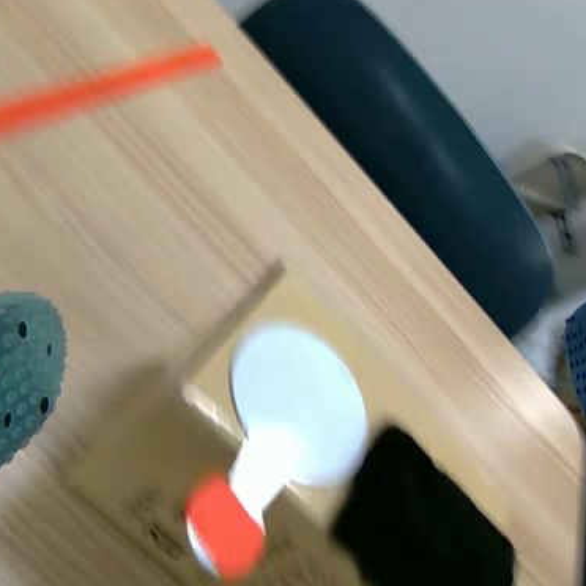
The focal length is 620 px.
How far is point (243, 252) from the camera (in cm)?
42.8
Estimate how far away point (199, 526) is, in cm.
19.6
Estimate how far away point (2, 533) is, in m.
0.248
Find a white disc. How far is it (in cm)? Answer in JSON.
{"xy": [293, 391], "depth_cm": 25.3}
